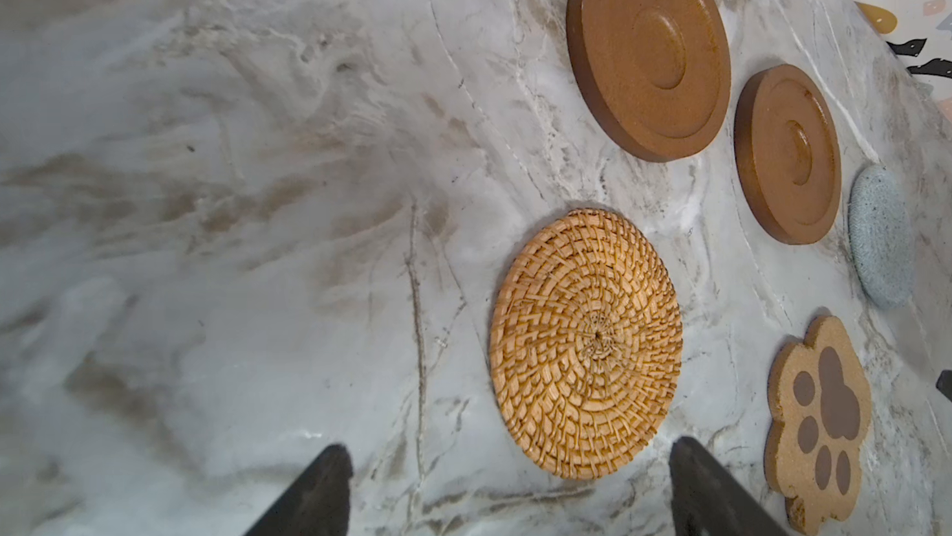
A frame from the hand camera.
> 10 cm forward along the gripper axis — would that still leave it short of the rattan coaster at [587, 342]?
No
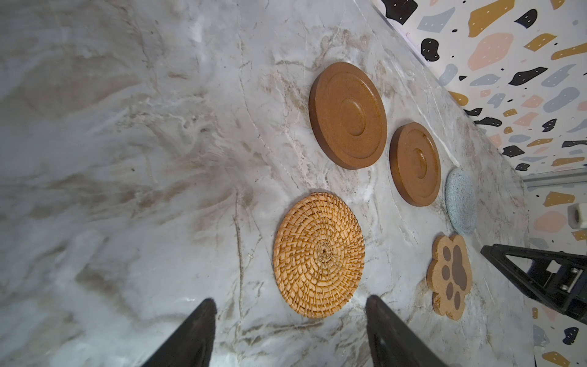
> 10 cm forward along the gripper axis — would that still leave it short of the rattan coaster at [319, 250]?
No
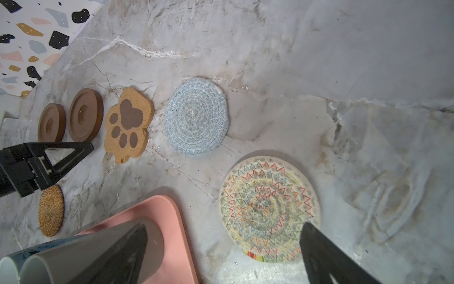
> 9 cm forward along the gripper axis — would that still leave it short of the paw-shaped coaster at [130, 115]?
Yes
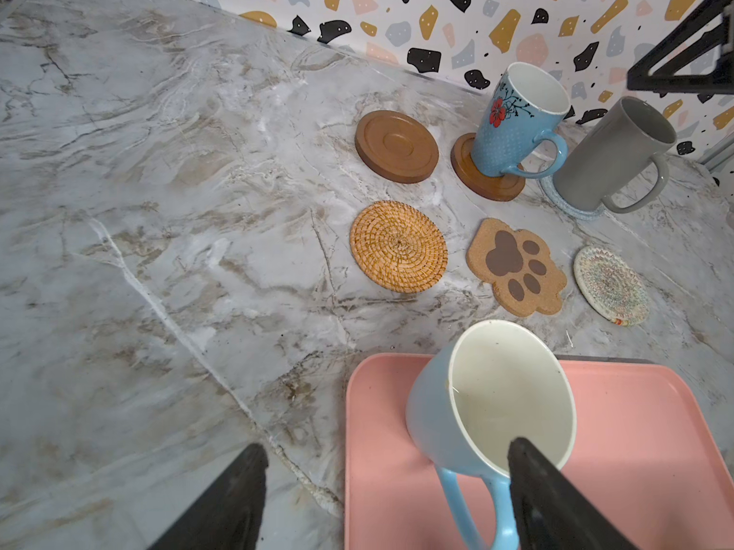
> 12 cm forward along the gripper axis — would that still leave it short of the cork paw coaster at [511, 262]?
Yes
